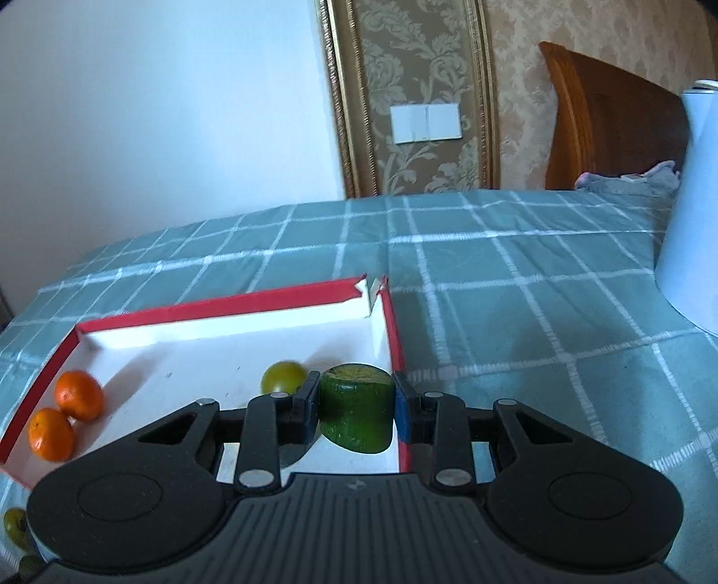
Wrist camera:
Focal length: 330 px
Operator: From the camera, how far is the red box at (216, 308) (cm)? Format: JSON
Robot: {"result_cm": 26.2}
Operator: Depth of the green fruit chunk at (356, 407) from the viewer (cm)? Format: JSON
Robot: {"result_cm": 11.6}
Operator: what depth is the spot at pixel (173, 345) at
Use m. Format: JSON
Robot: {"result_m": 0.264}
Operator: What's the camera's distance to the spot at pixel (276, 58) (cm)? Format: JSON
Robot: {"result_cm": 61.3}
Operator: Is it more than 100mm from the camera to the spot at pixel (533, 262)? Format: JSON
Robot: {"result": true}
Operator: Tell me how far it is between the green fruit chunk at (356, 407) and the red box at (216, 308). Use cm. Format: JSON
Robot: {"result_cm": 18.9}
